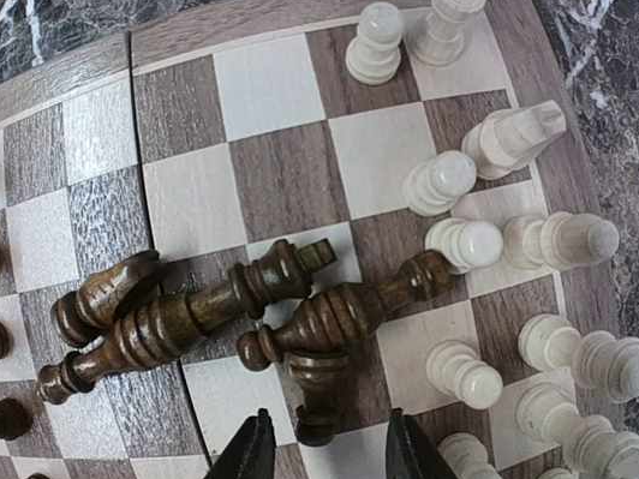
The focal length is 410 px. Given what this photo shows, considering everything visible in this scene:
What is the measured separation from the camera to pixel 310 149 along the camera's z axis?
11.7cm

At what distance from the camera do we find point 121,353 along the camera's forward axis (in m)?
0.098

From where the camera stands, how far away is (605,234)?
0.074 m

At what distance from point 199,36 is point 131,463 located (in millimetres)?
143

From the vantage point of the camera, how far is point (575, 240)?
80 millimetres

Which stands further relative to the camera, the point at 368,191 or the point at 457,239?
the point at 368,191

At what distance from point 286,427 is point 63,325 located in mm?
71

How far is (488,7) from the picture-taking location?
0.119m

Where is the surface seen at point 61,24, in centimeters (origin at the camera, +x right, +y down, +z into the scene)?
(-12.0, -9.8, 14.6)

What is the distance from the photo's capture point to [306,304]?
10.3 cm

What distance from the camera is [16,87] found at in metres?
0.119

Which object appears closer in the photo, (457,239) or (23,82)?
(457,239)

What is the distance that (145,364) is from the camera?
10.1 centimetres

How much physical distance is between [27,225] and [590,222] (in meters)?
0.165

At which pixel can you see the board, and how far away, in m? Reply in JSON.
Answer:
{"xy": [278, 183], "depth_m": 0.117}

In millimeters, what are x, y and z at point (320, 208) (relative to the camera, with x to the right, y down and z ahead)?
(0, -9, 117)

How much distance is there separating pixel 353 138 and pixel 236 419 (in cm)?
9.1
